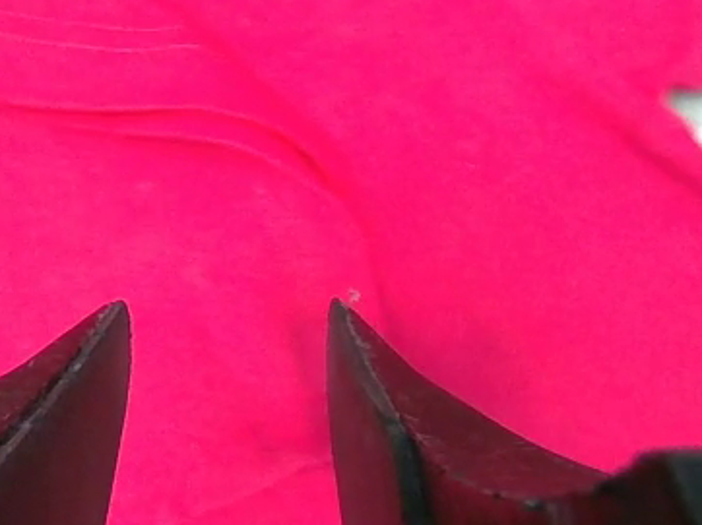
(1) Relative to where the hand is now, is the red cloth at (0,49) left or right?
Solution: left
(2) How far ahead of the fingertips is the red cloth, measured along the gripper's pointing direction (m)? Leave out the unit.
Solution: 0.087
